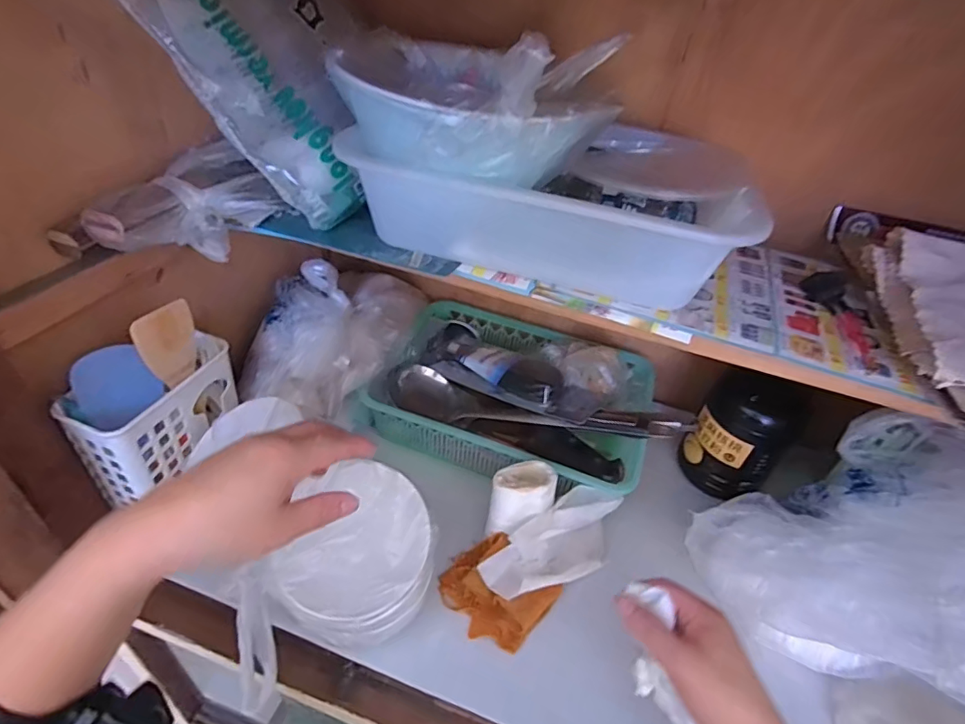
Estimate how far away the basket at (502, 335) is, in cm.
64.1
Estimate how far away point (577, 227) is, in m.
0.415
